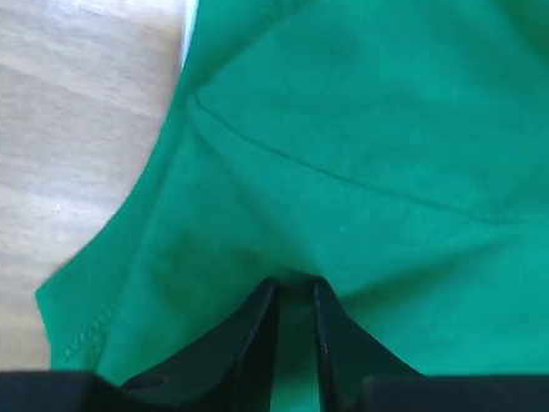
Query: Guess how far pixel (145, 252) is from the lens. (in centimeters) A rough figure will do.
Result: Relative to the camera, pixel (145, 252) sits at a depth of 14 centimeters.
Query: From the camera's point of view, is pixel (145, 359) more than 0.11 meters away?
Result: Yes
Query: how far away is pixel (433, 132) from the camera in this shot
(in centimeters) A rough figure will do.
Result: Pixel (433, 132) appears at a camera distance of 14 centimeters.
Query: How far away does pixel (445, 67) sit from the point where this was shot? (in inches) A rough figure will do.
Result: The estimated depth of pixel (445, 67) from the camera is 5 inches.
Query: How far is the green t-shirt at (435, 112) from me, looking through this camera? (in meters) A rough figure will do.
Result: In this image, the depth of the green t-shirt at (435, 112) is roughly 0.14 meters.
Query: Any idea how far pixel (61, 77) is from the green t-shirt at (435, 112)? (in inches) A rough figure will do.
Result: Pixel (61, 77) and the green t-shirt at (435, 112) are 4 inches apart.
